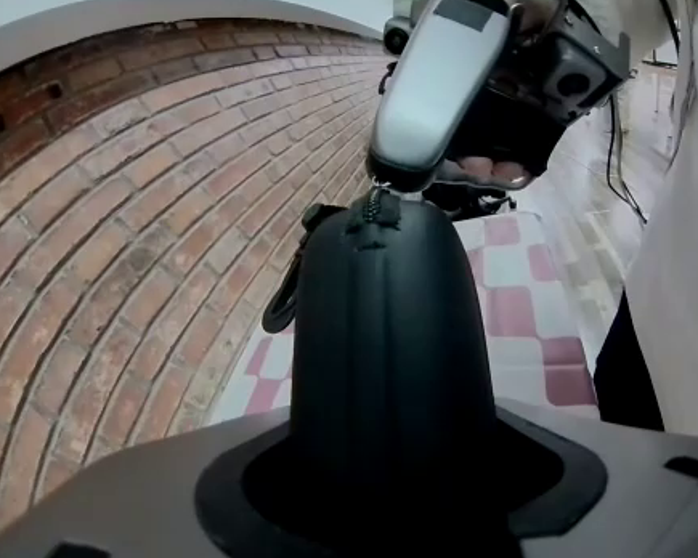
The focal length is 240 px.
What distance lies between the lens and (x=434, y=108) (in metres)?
0.063

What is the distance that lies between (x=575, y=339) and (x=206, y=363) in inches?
24.49

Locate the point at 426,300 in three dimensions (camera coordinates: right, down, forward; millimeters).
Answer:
(23, 7, 70)

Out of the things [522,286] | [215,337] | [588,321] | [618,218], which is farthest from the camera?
[618,218]

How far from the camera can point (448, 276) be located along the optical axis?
0.241 feet

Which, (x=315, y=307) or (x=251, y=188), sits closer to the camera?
(x=315, y=307)

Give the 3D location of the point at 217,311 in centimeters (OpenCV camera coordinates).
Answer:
(-28.0, 6.8, 50.2)

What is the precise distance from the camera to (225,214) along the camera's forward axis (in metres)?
0.544

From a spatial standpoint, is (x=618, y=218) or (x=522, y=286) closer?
(x=522, y=286)

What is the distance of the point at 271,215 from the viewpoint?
2.172 ft

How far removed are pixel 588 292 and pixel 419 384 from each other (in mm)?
1337

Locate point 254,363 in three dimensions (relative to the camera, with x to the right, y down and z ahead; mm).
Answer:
(-195, 168, 479)

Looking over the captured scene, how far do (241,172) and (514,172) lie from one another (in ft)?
2.100

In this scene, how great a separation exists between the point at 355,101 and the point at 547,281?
1.331m

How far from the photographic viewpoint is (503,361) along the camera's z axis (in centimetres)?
24.9

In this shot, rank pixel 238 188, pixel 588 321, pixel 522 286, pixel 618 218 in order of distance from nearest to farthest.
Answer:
1. pixel 522 286
2. pixel 238 188
3. pixel 588 321
4. pixel 618 218

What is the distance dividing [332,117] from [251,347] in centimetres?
96.2

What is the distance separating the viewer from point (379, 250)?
0.247 ft

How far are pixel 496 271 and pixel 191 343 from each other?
0.570 metres

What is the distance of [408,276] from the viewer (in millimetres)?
72

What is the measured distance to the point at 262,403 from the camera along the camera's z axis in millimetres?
396

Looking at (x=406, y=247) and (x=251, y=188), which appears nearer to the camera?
(x=406, y=247)

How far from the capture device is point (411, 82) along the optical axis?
6.3 centimetres
